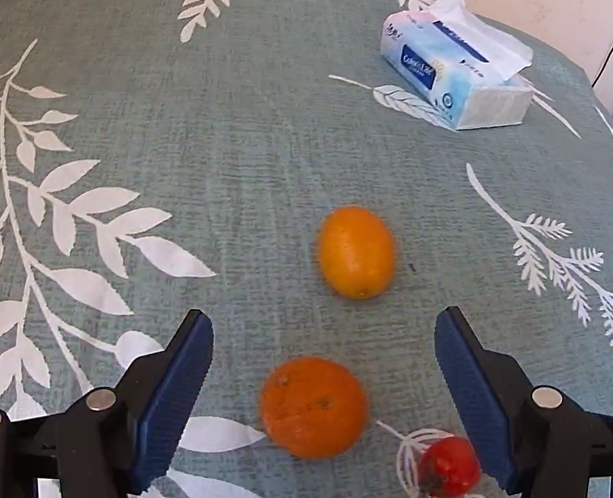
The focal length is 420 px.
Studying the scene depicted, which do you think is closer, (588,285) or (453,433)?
(453,433)

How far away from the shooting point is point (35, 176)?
202mm

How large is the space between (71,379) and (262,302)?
95 mm

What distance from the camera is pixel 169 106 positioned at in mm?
258

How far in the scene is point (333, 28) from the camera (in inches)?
14.56

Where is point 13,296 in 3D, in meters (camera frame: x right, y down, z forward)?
(-0.138, 0.026, 0.162)

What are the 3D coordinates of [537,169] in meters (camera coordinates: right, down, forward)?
(0.191, -0.062, 0.305)

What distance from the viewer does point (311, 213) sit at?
9.12 inches

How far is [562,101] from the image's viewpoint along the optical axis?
16.17 inches

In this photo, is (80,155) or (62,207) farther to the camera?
(80,155)

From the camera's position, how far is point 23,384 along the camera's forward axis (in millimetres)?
142

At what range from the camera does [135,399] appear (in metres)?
0.078

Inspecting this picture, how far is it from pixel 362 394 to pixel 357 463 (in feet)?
0.113

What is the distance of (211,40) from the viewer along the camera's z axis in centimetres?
31.9

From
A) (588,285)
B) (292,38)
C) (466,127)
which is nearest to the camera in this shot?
(588,285)

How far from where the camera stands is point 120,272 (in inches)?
7.31

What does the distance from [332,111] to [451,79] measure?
10.0 cm

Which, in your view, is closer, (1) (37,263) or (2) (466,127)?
(1) (37,263)

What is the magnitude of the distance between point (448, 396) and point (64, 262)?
193mm

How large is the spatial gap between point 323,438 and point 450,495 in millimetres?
60

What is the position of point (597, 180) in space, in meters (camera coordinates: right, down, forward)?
(0.272, -0.058, 0.320)

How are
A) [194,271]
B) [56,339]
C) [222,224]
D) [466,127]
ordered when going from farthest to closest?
[466,127] → [222,224] → [194,271] → [56,339]

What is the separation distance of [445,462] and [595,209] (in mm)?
269
